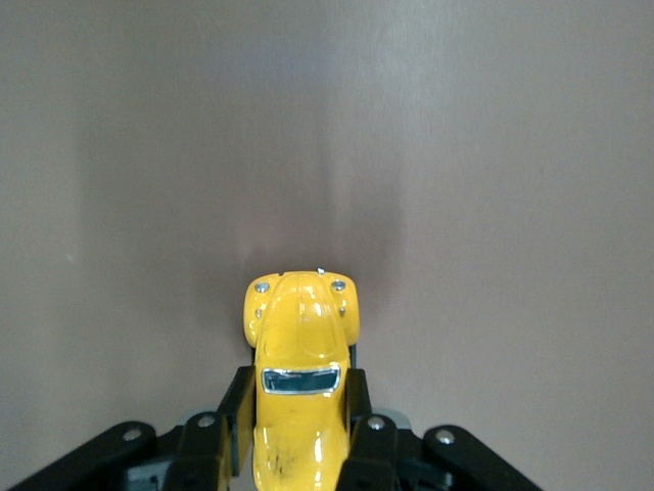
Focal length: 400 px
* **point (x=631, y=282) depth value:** 17.7 centimetres.
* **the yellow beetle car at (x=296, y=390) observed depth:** 14.3 centimetres.
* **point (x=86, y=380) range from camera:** 17.8 centimetres.
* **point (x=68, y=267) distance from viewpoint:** 17.3 centimetres.
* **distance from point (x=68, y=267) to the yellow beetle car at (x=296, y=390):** 11.6 centimetres.
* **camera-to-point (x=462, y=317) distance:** 17.7 centimetres.
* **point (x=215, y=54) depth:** 16.5 centimetres.
